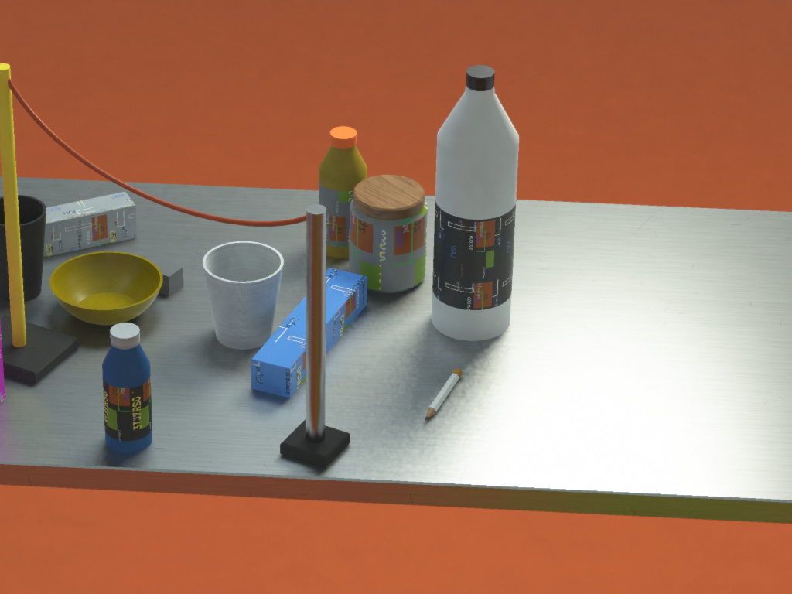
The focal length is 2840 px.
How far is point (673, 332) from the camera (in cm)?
315.9
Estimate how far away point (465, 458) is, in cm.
294.3
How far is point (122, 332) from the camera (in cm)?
288.6
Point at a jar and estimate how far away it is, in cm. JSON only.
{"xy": [388, 233], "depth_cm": 316.9}
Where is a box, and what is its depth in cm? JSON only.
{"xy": [288, 339], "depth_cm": 305.9}
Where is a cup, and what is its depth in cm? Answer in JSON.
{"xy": [243, 291], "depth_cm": 305.9}
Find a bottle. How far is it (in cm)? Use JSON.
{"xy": [475, 214], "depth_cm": 305.0}
